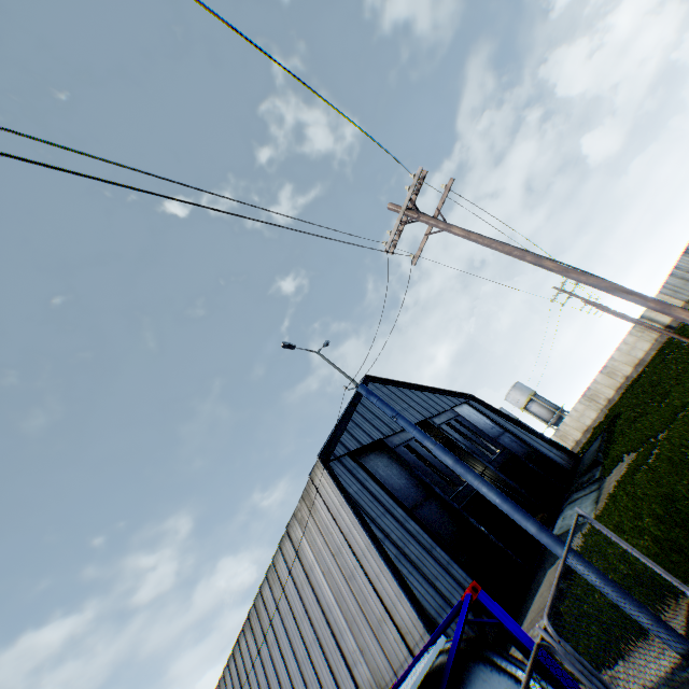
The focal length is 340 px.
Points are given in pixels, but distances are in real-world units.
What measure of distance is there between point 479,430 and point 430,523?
13462 mm

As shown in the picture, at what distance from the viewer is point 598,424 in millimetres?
45625

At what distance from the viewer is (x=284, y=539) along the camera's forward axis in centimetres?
2088

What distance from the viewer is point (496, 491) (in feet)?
24.8

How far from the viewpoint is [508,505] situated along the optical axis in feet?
24.1

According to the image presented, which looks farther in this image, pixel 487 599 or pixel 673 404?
pixel 673 404

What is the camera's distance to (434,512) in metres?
19.5

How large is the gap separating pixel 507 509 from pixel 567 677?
3.24m

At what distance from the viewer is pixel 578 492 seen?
2297 cm

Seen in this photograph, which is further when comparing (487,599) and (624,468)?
(624,468)

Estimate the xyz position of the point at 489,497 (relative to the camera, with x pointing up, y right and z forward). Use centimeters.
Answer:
(-338, 319, 758)

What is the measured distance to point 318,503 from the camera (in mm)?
18531

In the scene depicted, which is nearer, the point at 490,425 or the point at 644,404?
the point at 644,404

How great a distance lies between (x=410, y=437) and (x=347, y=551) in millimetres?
9892

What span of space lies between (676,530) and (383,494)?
12.5 meters

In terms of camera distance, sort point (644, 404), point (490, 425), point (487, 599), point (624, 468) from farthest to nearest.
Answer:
1. point (490, 425)
2. point (644, 404)
3. point (624, 468)
4. point (487, 599)

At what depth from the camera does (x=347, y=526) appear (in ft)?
54.3

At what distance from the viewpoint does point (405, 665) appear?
13336 millimetres

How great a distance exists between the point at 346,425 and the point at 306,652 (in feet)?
39.7

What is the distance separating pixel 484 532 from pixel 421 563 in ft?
17.1

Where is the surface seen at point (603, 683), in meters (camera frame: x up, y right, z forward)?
(-3.97, 3.03, 4.04)

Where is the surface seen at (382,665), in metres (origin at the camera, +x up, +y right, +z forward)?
(-13.25, 1.58, 14.20)

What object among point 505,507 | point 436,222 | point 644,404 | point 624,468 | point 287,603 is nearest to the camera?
point 505,507
